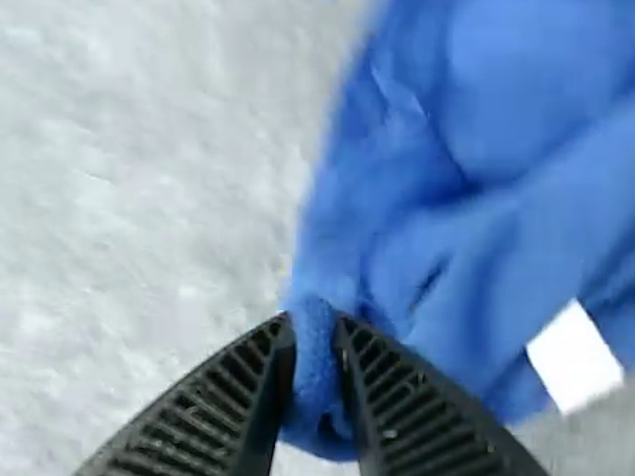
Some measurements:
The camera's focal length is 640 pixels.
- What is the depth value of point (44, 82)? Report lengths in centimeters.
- ~18.9cm.
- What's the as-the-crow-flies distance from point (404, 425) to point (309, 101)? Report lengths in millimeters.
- ~105mm.
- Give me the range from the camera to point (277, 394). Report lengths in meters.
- ~0.117m.
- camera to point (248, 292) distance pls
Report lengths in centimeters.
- ~18.8cm.
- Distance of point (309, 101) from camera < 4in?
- No.
